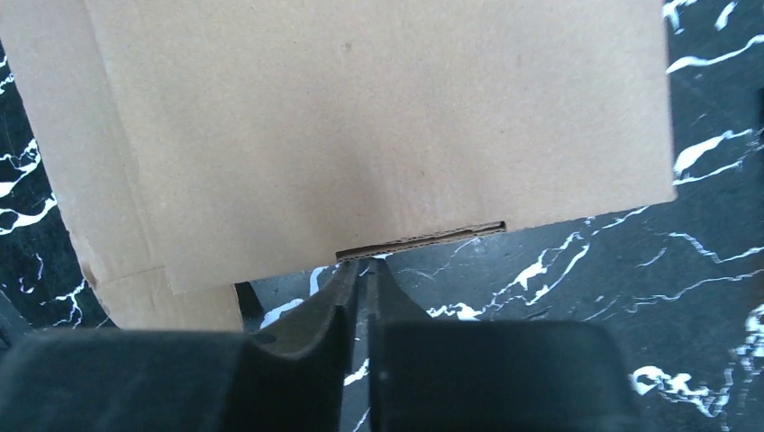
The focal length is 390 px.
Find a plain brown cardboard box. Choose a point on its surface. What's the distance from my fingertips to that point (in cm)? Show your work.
Where the fingertips would meet: pixel (362, 266), depth ~ 14.9 cm
Plain brown cardboard box: pixel (313, 130), depth ~ 12.7 cm
Ahead = object depth - fingertip depth = 12.7 - 14.9 = -2.2 cm
Right of the fingertips ~ -1.5 cm
Down from the fingertips ~ -4.7 cm
Distance = sqrt(ahead**2 + right**2 + down**2) = sqrt((-2.2)**2 + (-1.5)**2 + (-4.7)**2) = 5.4 cm
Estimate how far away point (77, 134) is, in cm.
16.1
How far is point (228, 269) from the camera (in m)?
0.136
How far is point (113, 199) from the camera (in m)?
0.167
